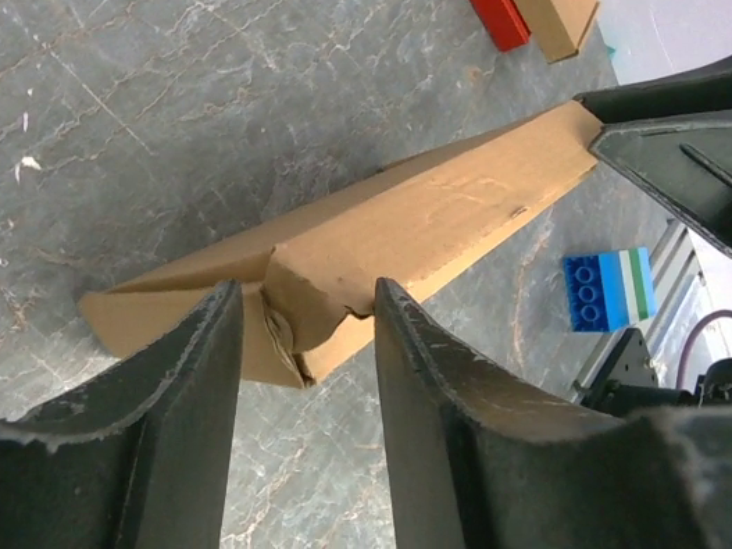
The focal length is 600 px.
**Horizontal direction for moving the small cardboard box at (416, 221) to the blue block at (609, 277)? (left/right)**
right

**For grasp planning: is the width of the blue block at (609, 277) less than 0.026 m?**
no

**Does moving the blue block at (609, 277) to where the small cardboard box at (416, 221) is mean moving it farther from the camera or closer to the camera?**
closer

